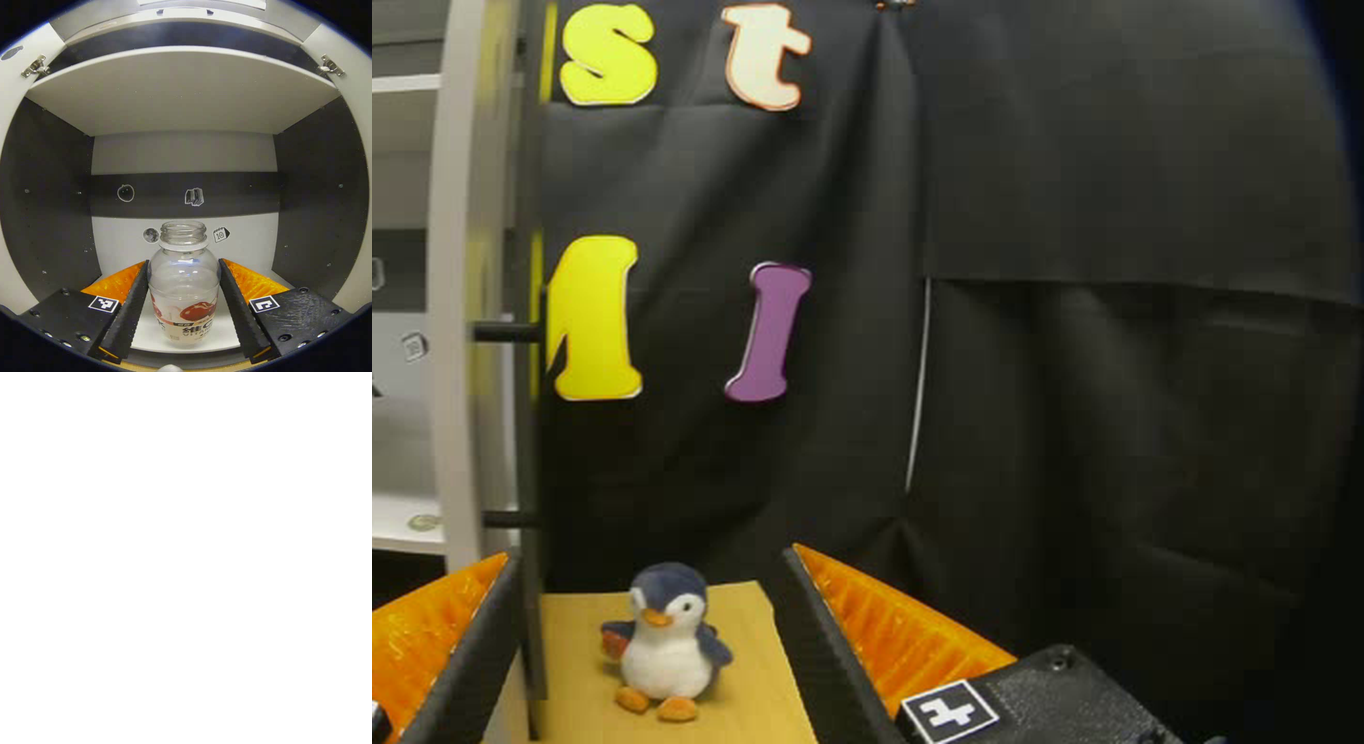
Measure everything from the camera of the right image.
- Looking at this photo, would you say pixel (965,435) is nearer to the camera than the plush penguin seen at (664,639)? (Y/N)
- N
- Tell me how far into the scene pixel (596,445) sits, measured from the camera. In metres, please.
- 0.996m
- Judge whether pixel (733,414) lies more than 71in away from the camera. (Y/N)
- N
